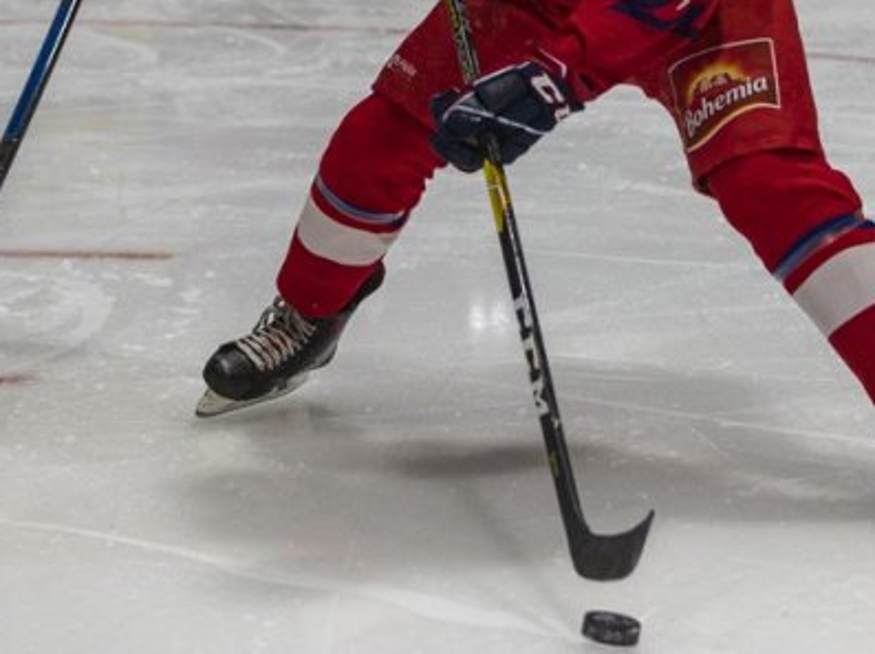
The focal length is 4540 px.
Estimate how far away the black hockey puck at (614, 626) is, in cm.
412.1
